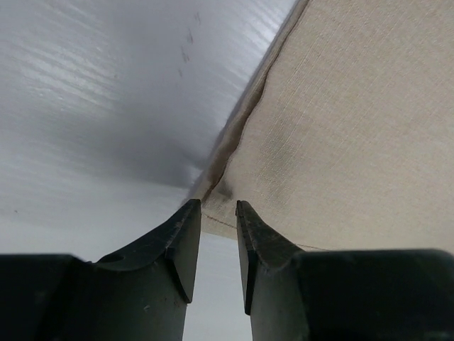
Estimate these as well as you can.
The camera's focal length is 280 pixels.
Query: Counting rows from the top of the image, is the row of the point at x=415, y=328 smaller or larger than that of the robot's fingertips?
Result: The row number is larger for the point at x=415, y=328.
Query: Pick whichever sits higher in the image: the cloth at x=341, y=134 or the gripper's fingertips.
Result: In the image, the cloth at x=341, y=134 appears higher than the gripper's fingertips.
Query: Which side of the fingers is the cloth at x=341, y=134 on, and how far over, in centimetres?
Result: That's 7.2 centimetres right.
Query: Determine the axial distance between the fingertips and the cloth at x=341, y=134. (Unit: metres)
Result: Still 0.038 metres.
